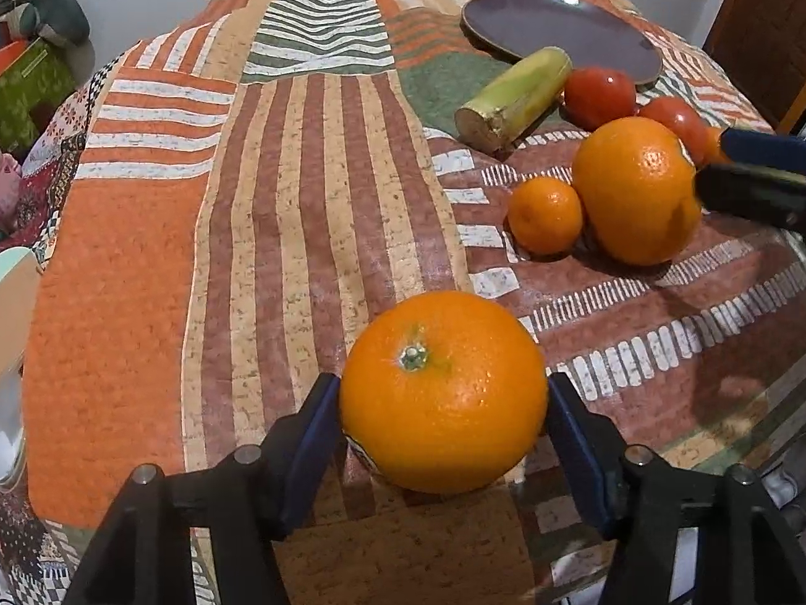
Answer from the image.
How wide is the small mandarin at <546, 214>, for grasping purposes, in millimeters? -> roughly 34mm
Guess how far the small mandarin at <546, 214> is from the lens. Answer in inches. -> The small mandarin at <546, 214> sits about 6in away.
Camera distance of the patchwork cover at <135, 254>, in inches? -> Roughly 6in from the viewpoint.
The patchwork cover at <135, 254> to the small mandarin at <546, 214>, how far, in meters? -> About 0.20m apart.
